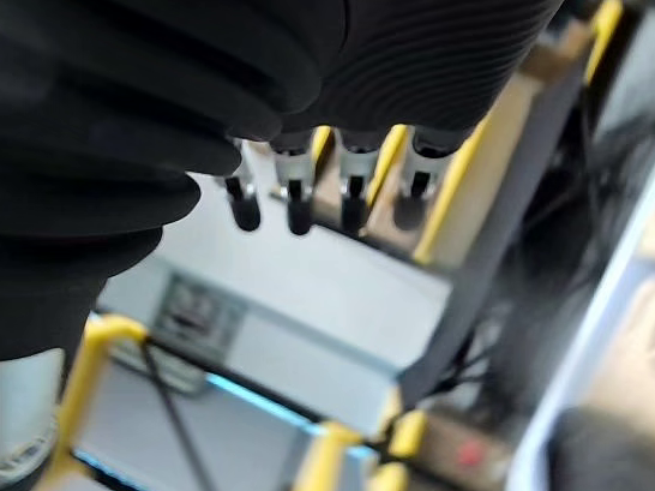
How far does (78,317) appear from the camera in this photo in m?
0.090

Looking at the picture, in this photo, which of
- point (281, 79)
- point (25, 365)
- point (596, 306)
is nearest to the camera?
point (281, 79)

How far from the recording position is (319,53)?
64mm

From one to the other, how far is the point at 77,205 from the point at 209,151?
0.076ft

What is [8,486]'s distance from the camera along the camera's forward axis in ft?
0.359

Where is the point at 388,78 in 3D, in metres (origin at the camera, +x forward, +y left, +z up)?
(0.077, -0.012, 0.034)

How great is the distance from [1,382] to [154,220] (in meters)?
0.060

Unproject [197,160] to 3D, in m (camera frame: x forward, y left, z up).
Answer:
(0.065, 0.023, 0.015)

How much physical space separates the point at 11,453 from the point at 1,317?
5.9 cm

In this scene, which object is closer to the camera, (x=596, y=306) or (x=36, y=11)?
(x=36, y=11)

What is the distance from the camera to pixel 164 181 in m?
0.068

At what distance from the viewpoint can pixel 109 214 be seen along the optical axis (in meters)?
0.062

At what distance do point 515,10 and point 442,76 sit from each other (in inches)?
0.62

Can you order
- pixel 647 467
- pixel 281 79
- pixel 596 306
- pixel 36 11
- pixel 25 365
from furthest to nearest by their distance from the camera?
pixel 596 306 → pixel 647 467 → pixel 25 365 → pixel 281 79 → pixel 36 11

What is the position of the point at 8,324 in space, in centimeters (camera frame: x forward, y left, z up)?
(7.6, 7.0, -1.7)

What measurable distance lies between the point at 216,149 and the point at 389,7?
0.036 m

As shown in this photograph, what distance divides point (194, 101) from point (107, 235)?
0.034 metres

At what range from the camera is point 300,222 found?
19.0cm

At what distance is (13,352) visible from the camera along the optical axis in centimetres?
7.9

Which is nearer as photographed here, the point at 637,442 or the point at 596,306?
the point at 637,442

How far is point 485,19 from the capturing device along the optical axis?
0.216 ft

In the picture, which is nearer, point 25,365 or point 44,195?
point 44,195

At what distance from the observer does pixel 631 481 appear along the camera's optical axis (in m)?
0.312
